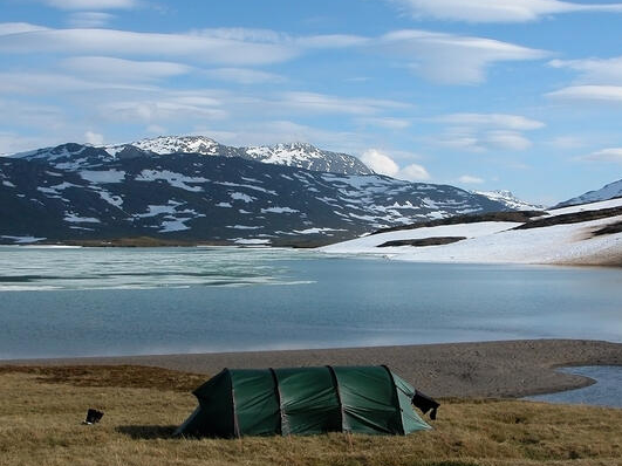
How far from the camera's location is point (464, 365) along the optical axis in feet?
138

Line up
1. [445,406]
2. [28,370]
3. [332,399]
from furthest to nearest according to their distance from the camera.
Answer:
[28,370] > [445,406] > [332,399]

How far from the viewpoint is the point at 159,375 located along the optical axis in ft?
125

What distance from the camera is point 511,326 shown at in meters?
59.2

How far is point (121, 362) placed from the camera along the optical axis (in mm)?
42699

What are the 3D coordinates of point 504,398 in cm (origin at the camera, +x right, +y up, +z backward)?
(838, -719, -3485)

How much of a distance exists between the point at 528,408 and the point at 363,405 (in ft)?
24.4

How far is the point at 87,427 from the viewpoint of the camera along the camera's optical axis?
25.6 m

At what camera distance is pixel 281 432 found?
82.9ft

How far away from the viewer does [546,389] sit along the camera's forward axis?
3694cm

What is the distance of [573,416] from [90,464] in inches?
662

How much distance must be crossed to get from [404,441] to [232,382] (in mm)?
5845

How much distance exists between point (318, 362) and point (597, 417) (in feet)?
55.4

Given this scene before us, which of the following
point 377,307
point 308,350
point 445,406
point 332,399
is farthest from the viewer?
point 377,307

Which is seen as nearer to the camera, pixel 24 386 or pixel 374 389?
pixel 374 389

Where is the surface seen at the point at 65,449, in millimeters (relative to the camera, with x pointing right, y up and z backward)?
(-7118, -6257, -23098)

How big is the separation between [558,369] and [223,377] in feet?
73.0

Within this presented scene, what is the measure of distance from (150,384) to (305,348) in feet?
44.7

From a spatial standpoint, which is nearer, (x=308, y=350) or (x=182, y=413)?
(x=182, y=413)

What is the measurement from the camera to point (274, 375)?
87.2ft

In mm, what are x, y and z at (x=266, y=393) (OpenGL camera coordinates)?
(-1452, -5257, -26127)

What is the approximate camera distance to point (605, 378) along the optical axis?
1545 inches

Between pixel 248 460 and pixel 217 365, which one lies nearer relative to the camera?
pixel 248 460
